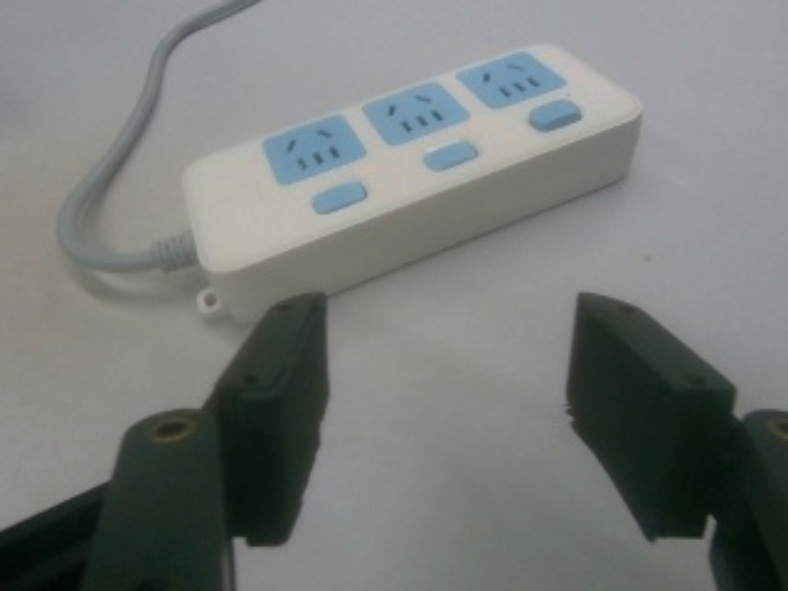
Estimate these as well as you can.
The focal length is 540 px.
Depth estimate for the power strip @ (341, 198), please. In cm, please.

Approximately 18.2 cm.

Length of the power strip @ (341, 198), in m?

Best guess, 0.164 m.

